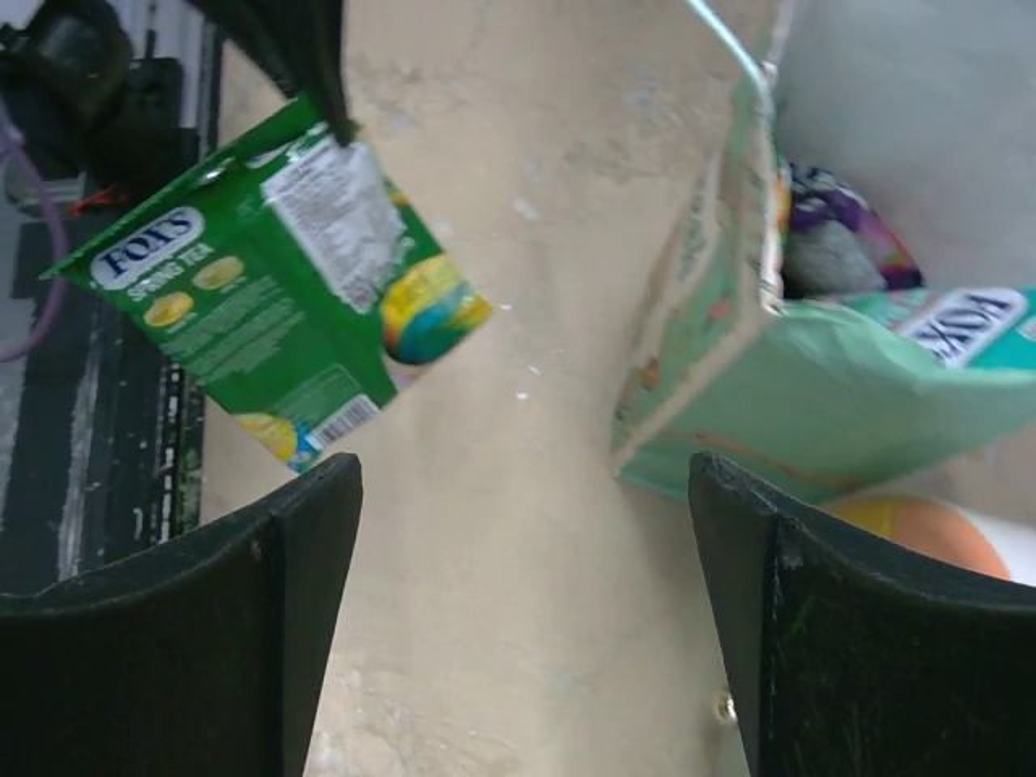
What distance separates the bag near (836, 397) from the camera? Tell me briefly.
=> 8.9 inches from the camera.
Looking at the green packet, how wide is it? Tell me briefly.
=> Around 4.9 inches across.
